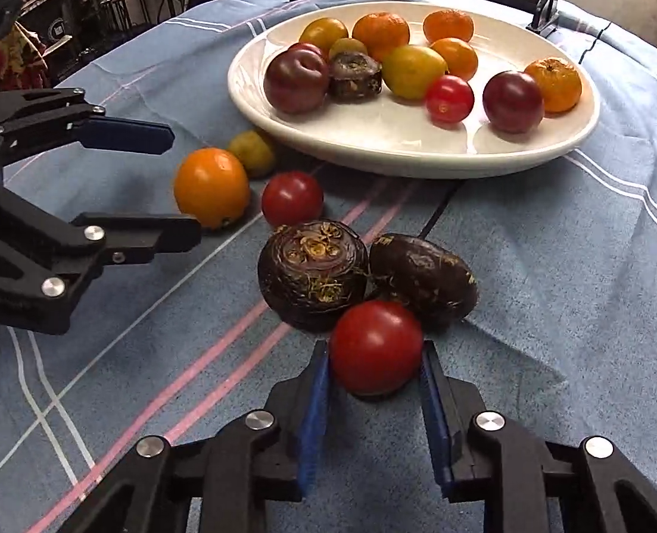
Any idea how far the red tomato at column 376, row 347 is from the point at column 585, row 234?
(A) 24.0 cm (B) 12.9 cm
B
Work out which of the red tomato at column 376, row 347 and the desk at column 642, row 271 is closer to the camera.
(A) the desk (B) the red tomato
B
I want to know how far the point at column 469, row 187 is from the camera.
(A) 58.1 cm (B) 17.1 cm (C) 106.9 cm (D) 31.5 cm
B
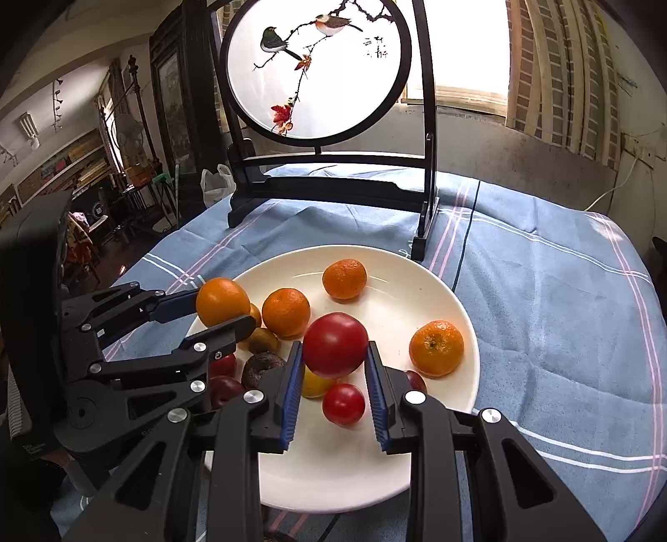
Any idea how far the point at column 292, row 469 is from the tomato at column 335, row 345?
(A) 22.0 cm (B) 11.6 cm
B
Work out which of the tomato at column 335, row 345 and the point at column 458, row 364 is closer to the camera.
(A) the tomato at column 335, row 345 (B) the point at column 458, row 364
A
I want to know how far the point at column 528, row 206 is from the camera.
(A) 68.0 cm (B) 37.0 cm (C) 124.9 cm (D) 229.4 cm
B
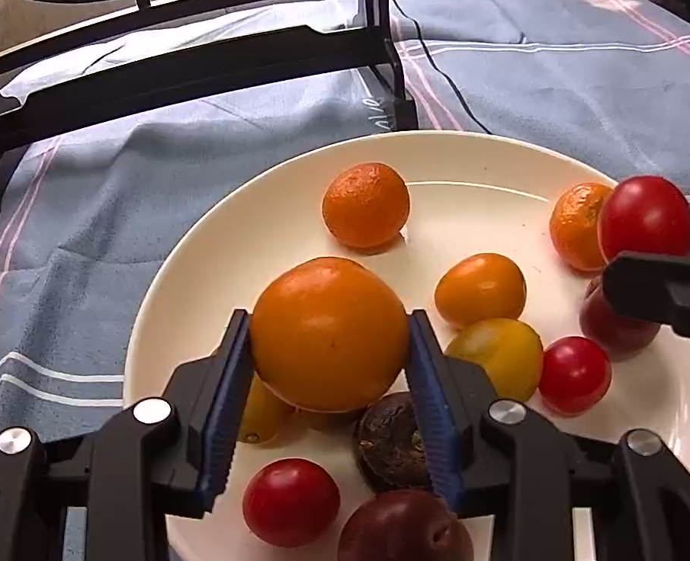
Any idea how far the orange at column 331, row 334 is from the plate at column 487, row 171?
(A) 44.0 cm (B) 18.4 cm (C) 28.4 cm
B
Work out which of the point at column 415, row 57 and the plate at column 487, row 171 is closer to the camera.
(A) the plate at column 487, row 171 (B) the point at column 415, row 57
A
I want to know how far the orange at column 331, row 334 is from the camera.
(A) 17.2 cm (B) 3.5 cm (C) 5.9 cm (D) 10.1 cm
D
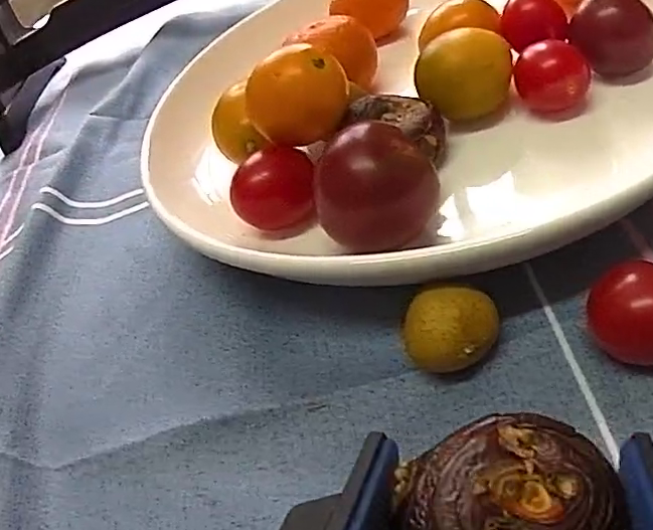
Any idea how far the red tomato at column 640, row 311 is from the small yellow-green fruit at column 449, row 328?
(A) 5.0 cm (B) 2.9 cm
A
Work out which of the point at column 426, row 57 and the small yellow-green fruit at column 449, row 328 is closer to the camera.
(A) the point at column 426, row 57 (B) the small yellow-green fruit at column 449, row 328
B
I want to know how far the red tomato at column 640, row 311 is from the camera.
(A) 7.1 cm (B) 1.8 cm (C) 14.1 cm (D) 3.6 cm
C
